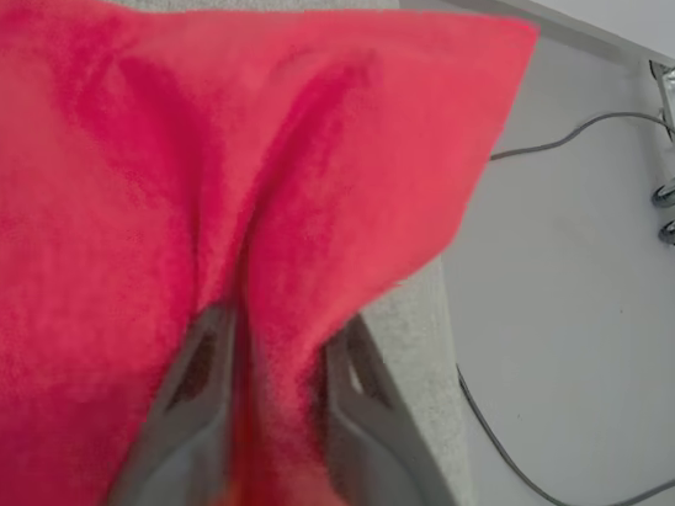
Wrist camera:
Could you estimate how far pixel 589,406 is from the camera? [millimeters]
708

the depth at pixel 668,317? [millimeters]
827

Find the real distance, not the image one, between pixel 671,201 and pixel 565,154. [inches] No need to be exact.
7

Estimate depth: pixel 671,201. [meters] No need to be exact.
0.86

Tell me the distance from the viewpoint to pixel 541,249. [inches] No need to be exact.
28

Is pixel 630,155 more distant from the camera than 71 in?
No.

